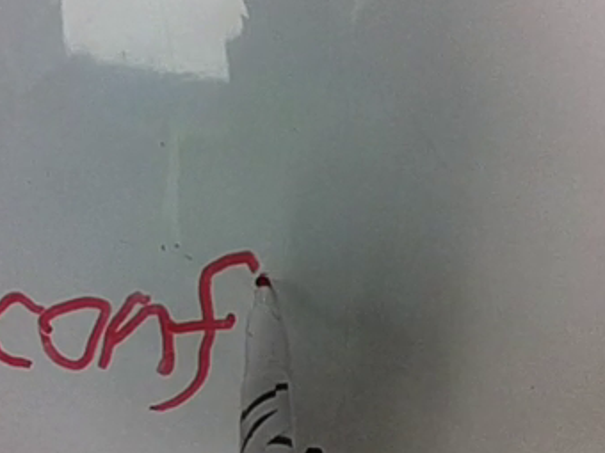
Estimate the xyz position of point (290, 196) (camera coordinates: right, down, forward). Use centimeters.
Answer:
(-0.3, -0.7, 14.9)

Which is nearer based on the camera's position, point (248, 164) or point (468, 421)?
point (248, 164)

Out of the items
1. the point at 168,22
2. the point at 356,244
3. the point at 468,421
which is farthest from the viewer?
the point at 468,421

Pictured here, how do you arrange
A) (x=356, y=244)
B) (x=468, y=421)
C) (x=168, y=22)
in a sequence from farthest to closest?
(x=468, y=421) → (x=356, y=244) → (x=168, y=22)

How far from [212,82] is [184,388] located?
0.084m

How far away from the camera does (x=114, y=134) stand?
141 mm

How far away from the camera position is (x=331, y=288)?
15.8cm

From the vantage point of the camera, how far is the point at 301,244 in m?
0.153

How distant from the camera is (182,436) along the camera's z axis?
171mm

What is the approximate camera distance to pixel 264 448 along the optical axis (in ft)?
0.319

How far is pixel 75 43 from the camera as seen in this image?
0.134 m

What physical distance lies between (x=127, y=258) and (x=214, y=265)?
0.074 ft

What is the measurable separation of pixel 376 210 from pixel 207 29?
60 mm

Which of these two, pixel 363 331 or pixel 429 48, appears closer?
pixel 429 48

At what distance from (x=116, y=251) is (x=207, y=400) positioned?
5.0 cm

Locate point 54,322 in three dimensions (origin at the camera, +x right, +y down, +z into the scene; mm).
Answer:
(-67, 27, 157)

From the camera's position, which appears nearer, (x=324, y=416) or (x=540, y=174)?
(x=540, y=174)

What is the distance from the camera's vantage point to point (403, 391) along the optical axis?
0.556 feet

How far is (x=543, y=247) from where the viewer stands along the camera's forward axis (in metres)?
0.157

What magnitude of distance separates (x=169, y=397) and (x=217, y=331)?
1.03 inches

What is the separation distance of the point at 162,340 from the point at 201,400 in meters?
0.022

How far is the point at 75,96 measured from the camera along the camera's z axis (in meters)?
0.138

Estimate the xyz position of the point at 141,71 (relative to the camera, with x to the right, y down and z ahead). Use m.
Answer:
(-0.037, -0.036, 0.137)
